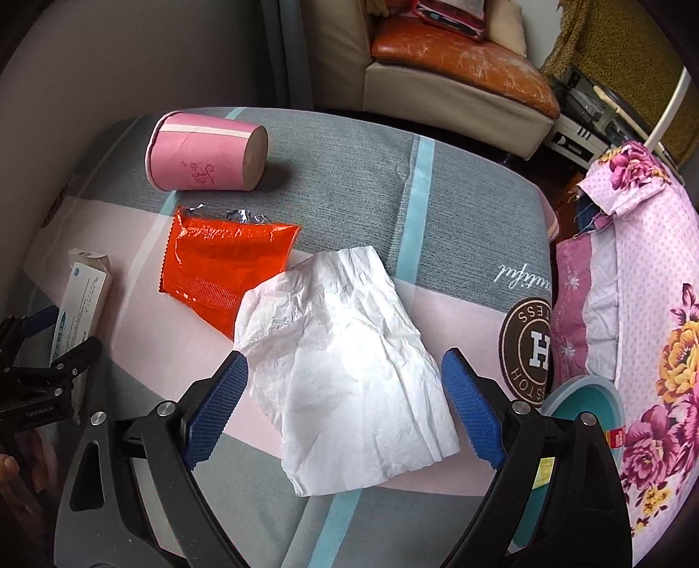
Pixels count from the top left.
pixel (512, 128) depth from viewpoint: 652 millimetres
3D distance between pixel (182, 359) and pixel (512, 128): 998 millimetres
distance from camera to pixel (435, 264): 182 millimetres
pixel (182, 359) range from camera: 153 millimetres
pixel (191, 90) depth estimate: 469 millimetres
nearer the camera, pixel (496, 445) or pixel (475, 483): Pixel (496, 445)
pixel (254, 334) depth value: 133 millimetres
